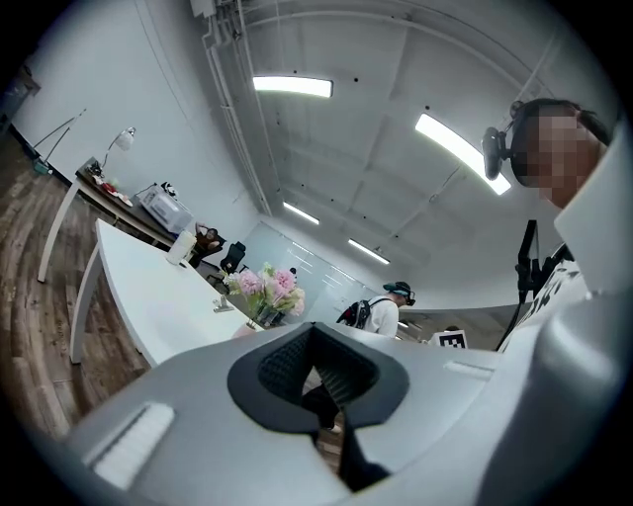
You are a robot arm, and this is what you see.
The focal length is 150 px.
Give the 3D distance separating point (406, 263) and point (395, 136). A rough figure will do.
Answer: I get 3.9 meters.
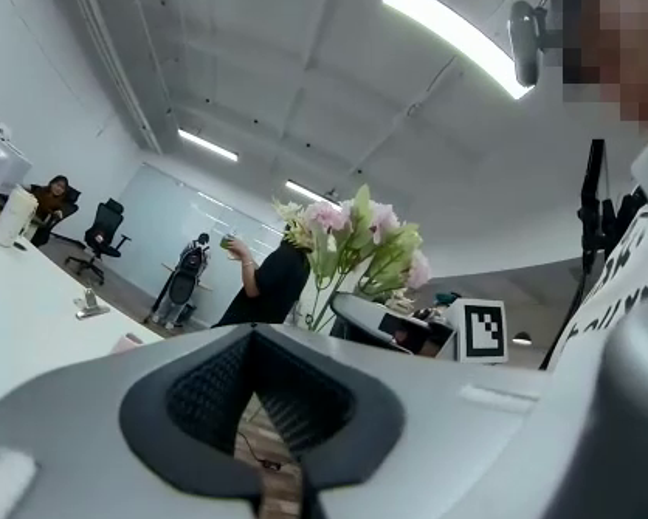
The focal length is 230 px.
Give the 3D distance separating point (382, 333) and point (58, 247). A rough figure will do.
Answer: I get 4.7 meters.
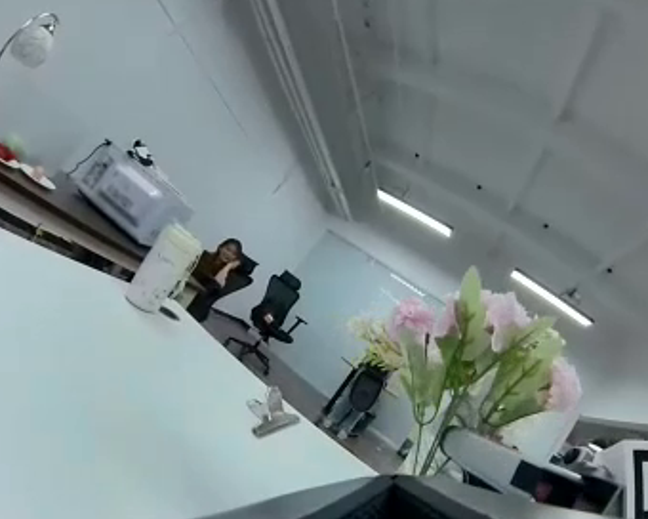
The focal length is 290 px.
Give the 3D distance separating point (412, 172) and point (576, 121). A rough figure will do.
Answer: I get 2.5 meters.
